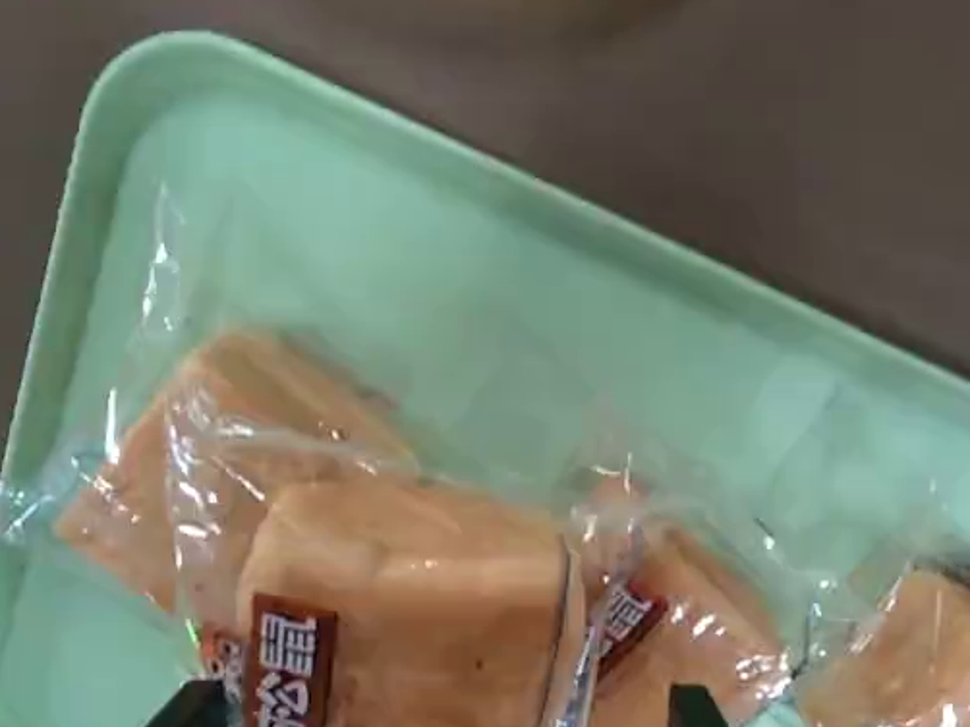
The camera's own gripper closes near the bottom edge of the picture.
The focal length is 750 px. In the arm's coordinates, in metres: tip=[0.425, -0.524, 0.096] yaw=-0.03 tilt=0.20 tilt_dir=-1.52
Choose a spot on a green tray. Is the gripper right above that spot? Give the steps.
Green tray: at (400, 227)
Spot straight below the gripper: (452, 694)
Offset right in the picture ≈ -0.018 m
Offset up in the picture ≈ 0.091 m
Picture right, in the arm's axes = (cos(yaw), sin(yaw)) = (cos(-0.03), sin(-0.03)) = (1.000, -0.030)
Picture up, in the arm's axes = (-sin(yaw), cos(yaw)) = (0.030, 1.000)
Move = offset right * picture right + offset up * picture up = -0.018 * (1.000, -0.030) + 0.091 * (0.030, 1.000) = (-0.015, 0.092) m
New position = tip + move = (0.425, -0.524) + (-0.015, 0.092) = (0.410, -0.432) m
Distance to move = sqrt((-0.015)^2 + 0.092^2) = 0.093 m
Lined up (within 0.02 m)? 0.093 >= 0.02, so no
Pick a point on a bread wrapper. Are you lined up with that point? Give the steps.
Bread wrapper: at (963, 710)
Spot straight below the gripper: (452, 694)
Offset right in the picture ≈ 0.146 m
Offset up in the picture ≈ -0.045 m
Picture right, in the arm's axes = (cos(yaw), sin(yaw)) = (cos(-0.03), sin(-0.03)) = (1.000, -0.030)
Picture up, in the arm's axes = (-sin(yaw), cos(yaw)) = (0.030, 1.000)
Move = offset right * picture right + offset up * picture up = 0.146 * (1.000, -0.030) + (-0.045) * (0.030, 1.000) = (0.145, -0.049) m
New position = tip + move = (0.425, -0.524) + (0.145, -0.049) = (0.570, -0.573) m
Distance to move = sqrt(0.145^2 + (-0.049)^2) = 0.153 m
Lined up (within 0.02 m)? 0.153 >= 0.02, so no
